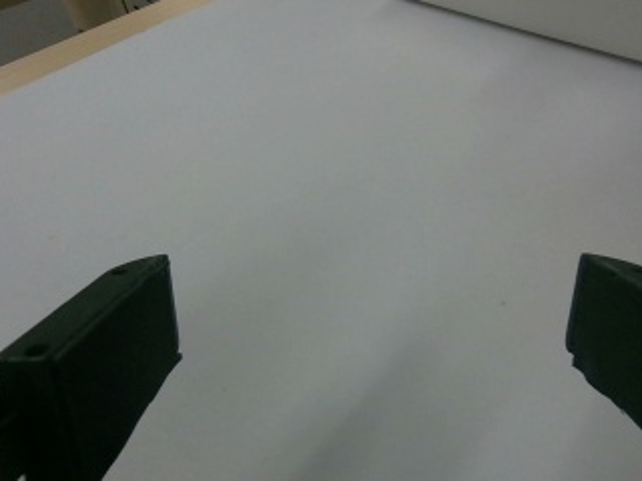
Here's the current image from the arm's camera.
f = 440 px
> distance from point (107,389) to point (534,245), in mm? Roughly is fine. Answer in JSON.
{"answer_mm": 194}
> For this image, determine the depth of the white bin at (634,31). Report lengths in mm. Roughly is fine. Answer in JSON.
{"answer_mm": 273}
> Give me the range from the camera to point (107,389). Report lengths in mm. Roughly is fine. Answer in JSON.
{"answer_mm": 71}
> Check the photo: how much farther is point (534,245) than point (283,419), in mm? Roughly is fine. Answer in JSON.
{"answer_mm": 42}
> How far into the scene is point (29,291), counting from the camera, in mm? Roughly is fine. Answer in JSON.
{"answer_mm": 207}
